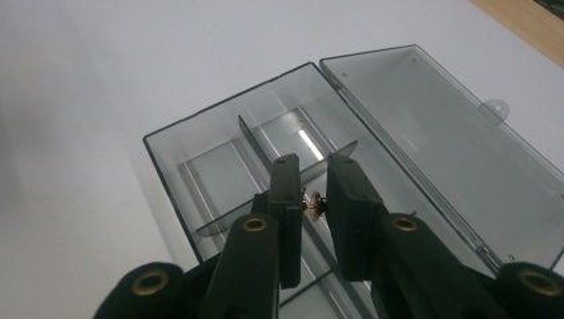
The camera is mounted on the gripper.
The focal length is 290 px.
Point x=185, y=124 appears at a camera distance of 18 cm.
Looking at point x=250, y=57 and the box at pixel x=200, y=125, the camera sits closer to the box at pixel x=200, y=125.
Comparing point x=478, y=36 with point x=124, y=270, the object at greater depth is point x=478, y=36.
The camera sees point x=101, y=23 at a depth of 28 cm.
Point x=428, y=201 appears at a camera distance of 18 cm.
